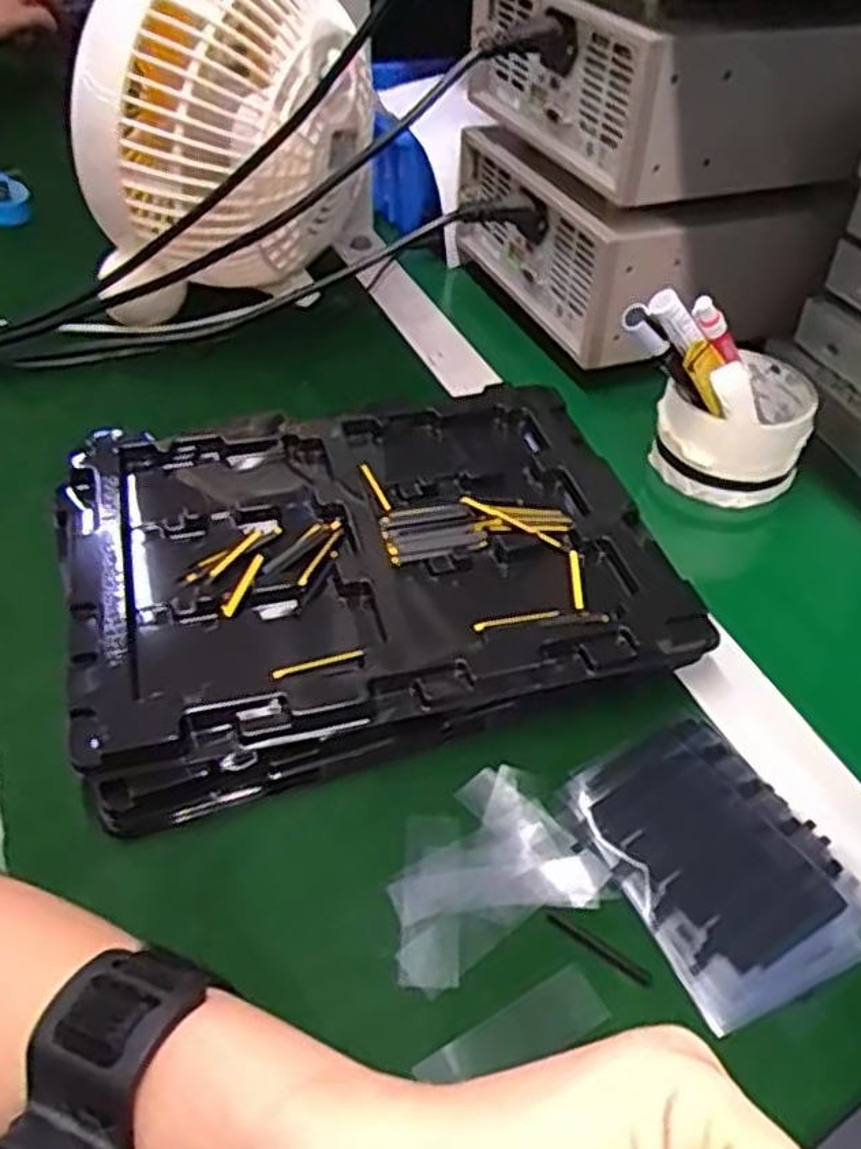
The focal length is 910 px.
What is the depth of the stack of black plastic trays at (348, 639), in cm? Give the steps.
Opposite edges: (72, 768), (682, 576)
Real size ~ 30.6 cm
Size in pixels = sqrt((682 - 72)**2 + (768 - 576)**2) = 640 px
Depth = focal length * real size / size in pixels = 910 * 30.6 / 640 = 43.5 cm
